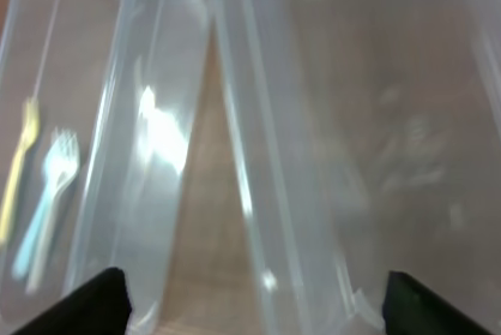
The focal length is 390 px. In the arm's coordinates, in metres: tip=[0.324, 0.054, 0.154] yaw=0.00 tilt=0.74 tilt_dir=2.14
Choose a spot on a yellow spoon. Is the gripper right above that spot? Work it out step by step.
Yellow spoon: pixel (31, 124)
Where the gripper would land: (375, 242)
Gap right in the image ~ -0.364 m
Gap up in the image ~ 0.112 m
Image right, in the arm's axes = (cos(yaw), sin(yaw)) = (cos(0.00), sin(0.00)) = (1.000, 0.000)
Image up, in the arm's axes = (-sin(yaw), cos(yaw)) = (0.000, 1.000)
Move = gap right * image right + gap up * image up = -0.364 * (1.000, 0.000) + 0.112 * (0.000, 1.000) = (-0.364, 0.112) m
Target = tip + move = (0.324, 0.054) + (-0.364, 0.112) = (-0.040, 0.166) m
Length of the move = sqrt((-0.364)**2 + 0.112**2) = 0.381 m
Lined up (within 0.02 m)? 0.381 >= 0.02, so no
